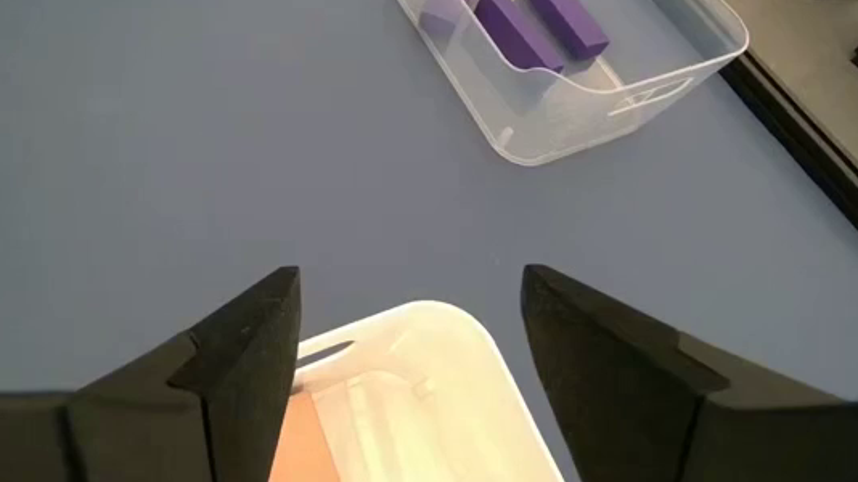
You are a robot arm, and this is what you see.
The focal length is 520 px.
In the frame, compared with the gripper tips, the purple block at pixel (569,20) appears higher.
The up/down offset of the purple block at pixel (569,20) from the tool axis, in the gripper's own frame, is 0.045 m up.
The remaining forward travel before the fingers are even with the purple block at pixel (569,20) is 0.286 m.
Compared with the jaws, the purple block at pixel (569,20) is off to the right.
